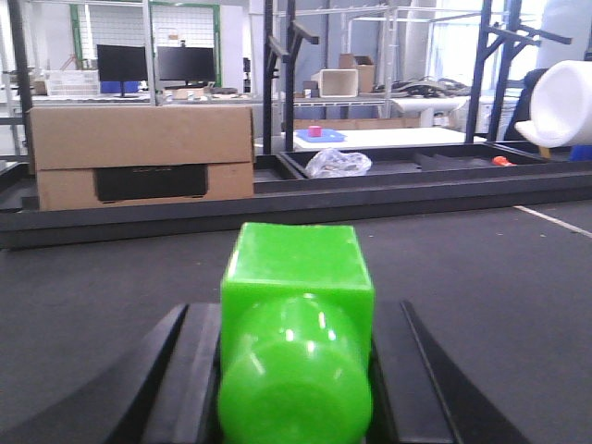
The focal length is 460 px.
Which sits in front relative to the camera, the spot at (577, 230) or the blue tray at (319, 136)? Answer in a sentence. Comparing the spot at (577, 230) with the blue tray at (319, 136), the nearer to the camera is the spot at (577, 230).
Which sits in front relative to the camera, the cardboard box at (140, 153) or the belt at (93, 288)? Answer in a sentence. Comparing the cardboard box at (140, 153) with the belt at (93, 288), the nearer to the camera is the belt.
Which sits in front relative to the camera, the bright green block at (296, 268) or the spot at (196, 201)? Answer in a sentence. Comparing the bright green block at (296, 268) with the spot at (196, 201), the nearer to the camera is the bright green block at (296, 268).
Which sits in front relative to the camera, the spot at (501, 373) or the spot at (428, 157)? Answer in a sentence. Comparing the spot at (501, 373) with the spot at (428, 157), the nearer to the camera is the spot at (501, 373).
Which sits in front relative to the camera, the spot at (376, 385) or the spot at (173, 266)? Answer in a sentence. Comparing the spot at (376, 385) with the spot at (173, 266), the nearer to the camera is the spot at (376, 385).
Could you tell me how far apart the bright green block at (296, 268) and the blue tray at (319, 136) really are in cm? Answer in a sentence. The bright green block at (296, 268) and the blue tray at (319, 136) are 233.3 centimeters apart.
